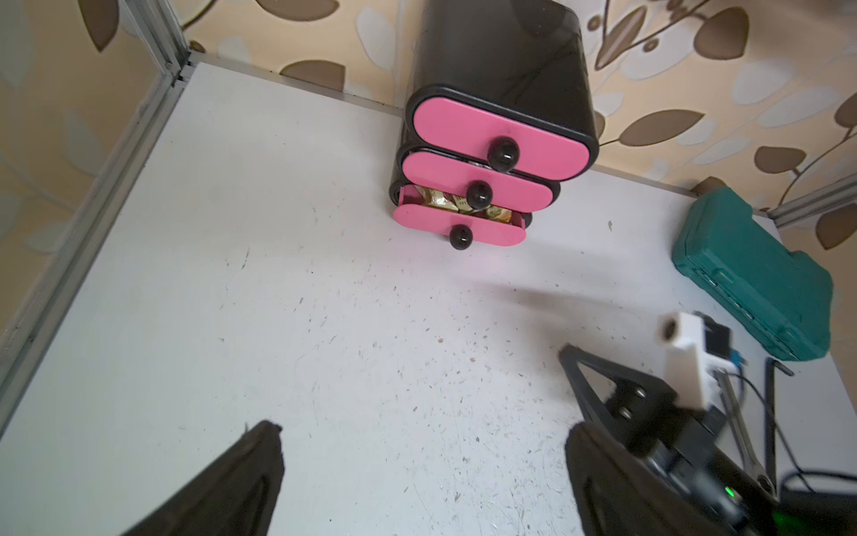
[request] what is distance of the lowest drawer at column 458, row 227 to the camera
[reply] 38.3 cm
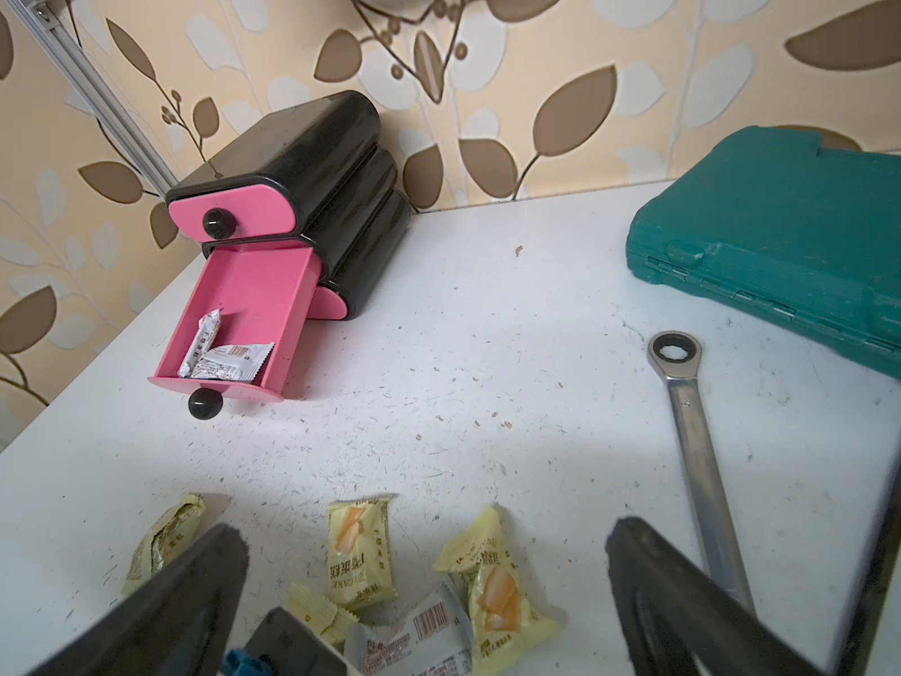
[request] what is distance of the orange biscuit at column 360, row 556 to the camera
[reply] 26.5 cm
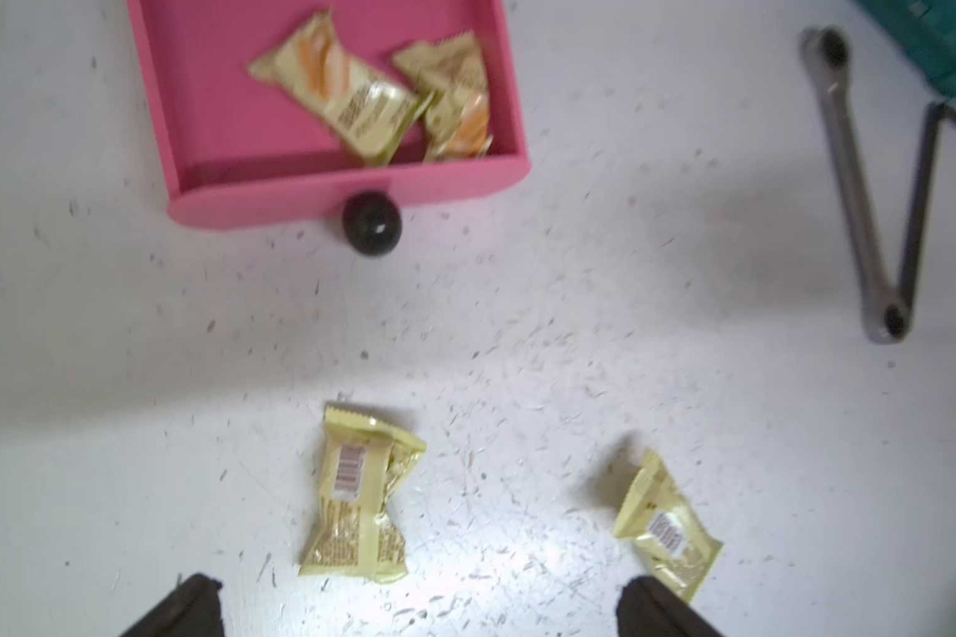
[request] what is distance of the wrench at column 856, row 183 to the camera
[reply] 31.9 cm
